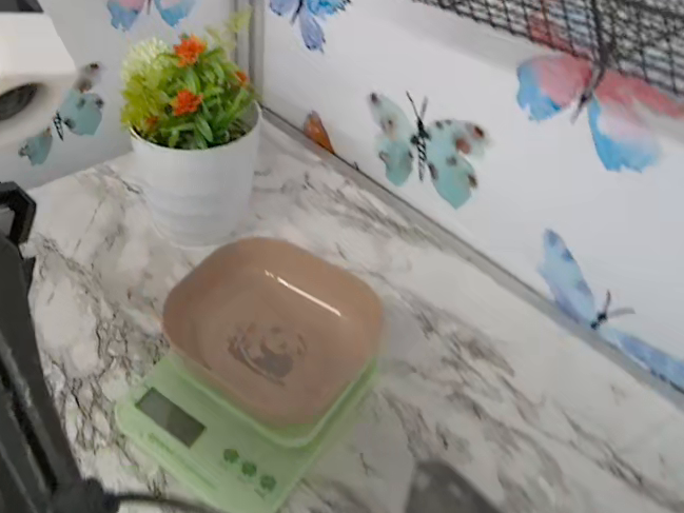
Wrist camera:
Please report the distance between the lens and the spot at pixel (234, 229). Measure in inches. About 28.2 inches.
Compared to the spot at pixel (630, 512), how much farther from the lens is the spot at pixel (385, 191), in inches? About 10.6 inches.
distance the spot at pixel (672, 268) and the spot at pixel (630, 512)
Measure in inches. About 6.8 inches.
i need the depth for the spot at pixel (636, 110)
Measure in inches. About 24.0 inches.
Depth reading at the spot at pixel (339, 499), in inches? About 21.1 inches.
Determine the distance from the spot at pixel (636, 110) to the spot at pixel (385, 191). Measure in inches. About 11.2 inches.
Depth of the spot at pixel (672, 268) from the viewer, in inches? About 25.4 inches.
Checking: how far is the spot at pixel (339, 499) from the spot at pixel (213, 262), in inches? About 6.9 inches.
